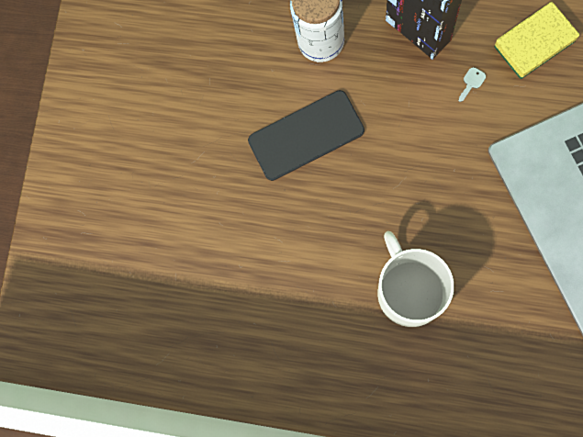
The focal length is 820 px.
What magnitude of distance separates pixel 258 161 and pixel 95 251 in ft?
0.86

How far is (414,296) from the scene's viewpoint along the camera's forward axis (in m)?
1.09

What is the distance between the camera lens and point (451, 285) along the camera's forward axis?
3.225 ft

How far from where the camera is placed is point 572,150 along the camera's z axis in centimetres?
110.0

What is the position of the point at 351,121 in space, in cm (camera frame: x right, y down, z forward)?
(8.3, -13.5, 113.9)

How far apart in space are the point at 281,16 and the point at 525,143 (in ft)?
1.28

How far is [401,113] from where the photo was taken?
3.750 feet

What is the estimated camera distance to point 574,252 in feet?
3.53

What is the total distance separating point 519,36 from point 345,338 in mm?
474

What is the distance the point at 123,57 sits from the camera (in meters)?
1.20

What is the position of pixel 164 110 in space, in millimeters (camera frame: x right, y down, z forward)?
(-183, -156, 1175)

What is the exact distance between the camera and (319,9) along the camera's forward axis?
3.370ft

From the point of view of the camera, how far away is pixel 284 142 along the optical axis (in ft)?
3.75

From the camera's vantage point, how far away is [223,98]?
1.17 m

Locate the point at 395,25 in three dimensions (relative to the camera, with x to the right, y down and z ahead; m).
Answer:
(0.146, -0.272, 1.154)
